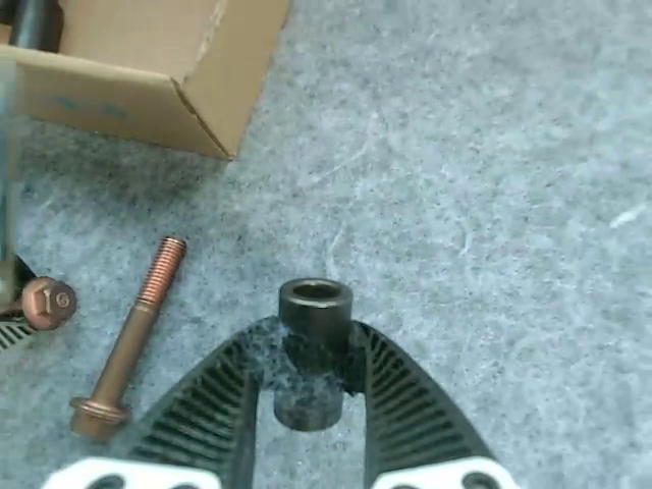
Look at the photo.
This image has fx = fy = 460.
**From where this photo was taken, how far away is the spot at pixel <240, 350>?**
10.8 centimetres

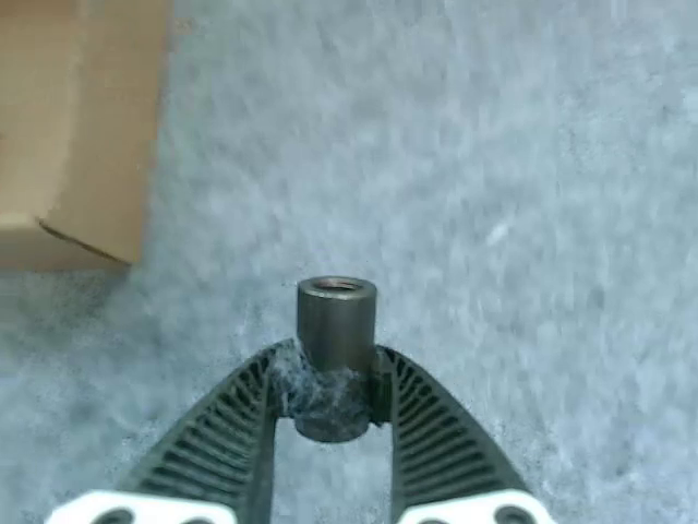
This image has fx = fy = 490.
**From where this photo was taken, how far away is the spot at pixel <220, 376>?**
18.6 centimetres

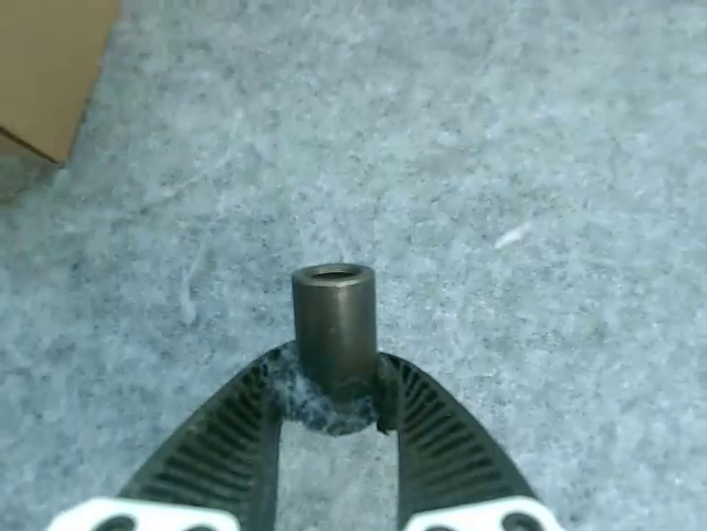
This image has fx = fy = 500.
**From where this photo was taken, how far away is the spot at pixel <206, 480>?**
8.2 centimetres

